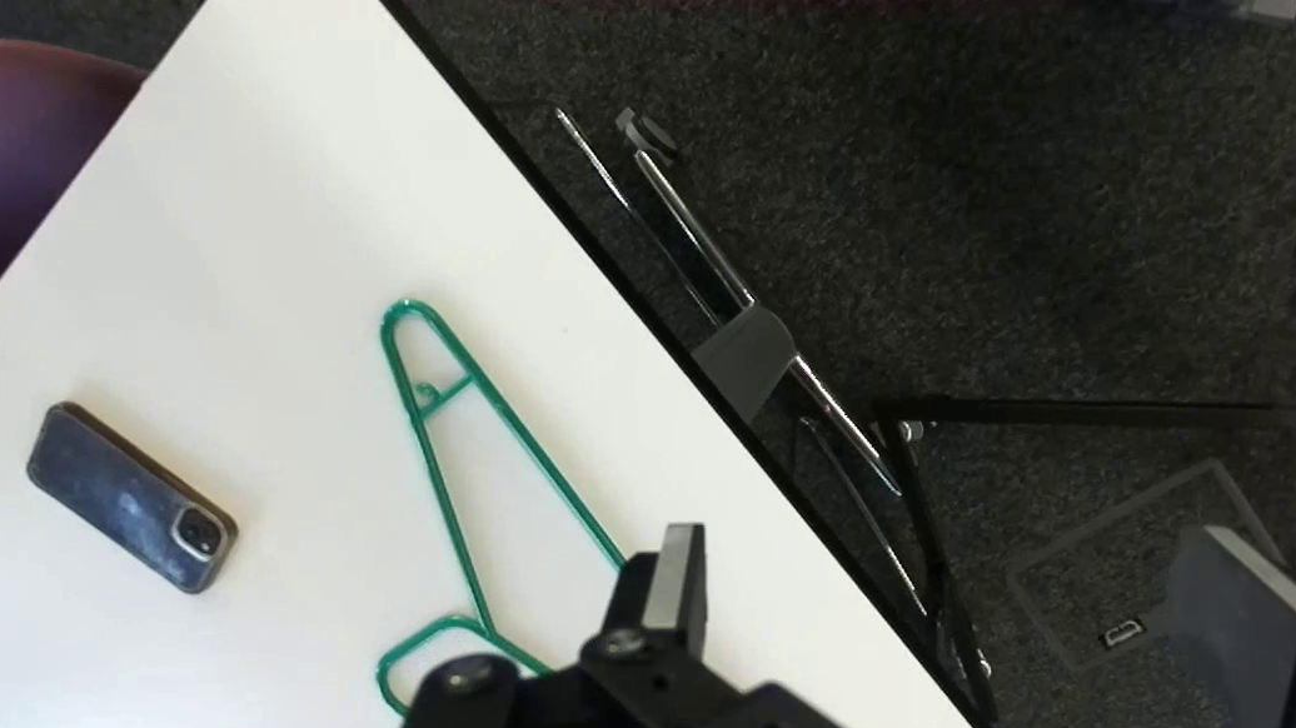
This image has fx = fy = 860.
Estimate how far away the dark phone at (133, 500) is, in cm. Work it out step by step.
Physical span ≈ 15.3 cm
Edges: (40, 433), (221, 563)
Span in pixels = √((221 - 40)² + (563 - 433)²) = 223 px
Distance = focal length · physical span / span in pixels = 860 · 15.3 / 223 = 59.0 cm
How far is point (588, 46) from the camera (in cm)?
117.7
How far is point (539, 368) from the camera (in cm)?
52.2
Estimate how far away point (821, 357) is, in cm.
125.5
